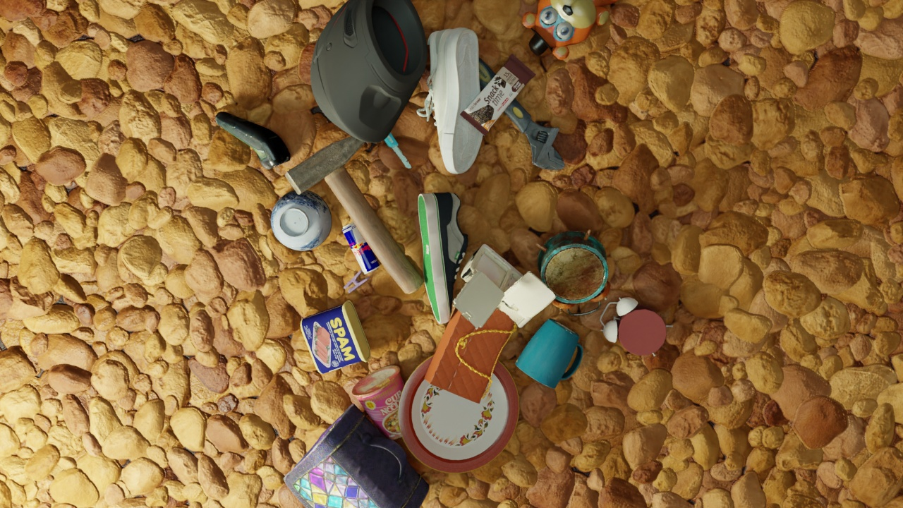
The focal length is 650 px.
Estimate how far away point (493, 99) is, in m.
1.09
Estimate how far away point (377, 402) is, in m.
1.14
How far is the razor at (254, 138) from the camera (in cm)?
116.1
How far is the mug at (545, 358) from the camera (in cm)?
116.0
